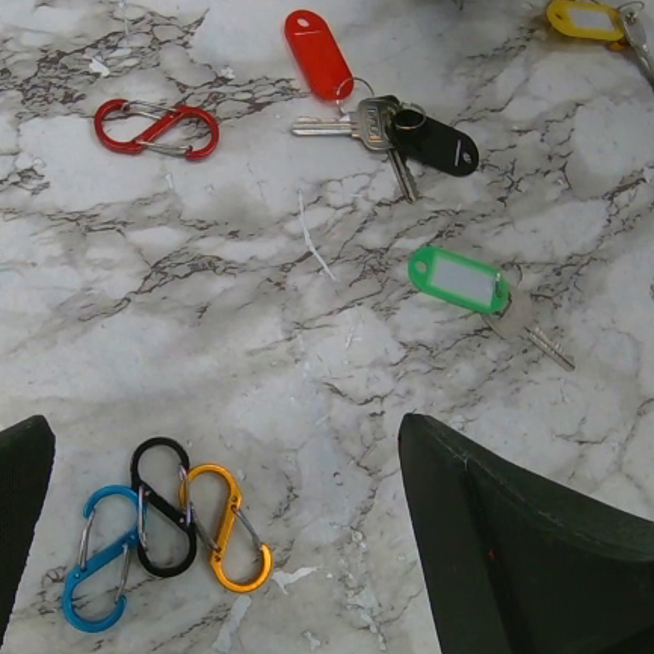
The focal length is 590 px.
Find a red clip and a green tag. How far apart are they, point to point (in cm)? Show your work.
Red clip: at (166, 117), depth: about 24.5 cm
Green tag: at (446, 275), depth: about 26.6 cm
Offset in the image plane: about 13.8 cm
Depth offset = 26.6 - 24.5 = 2.1 cm
Total distance = sqrt(offset in the image plane^2 + depth offset^2) = sqrt(13.8^2 + 2.1^2) = 14.0 cm
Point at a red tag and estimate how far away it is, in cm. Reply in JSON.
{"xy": [320, 61], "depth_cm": 26.8}
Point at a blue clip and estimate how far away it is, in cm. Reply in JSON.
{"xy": [86, 567], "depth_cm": 21.2}
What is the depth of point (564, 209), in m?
0.29
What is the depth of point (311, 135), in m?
0.27
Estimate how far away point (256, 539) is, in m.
0.23
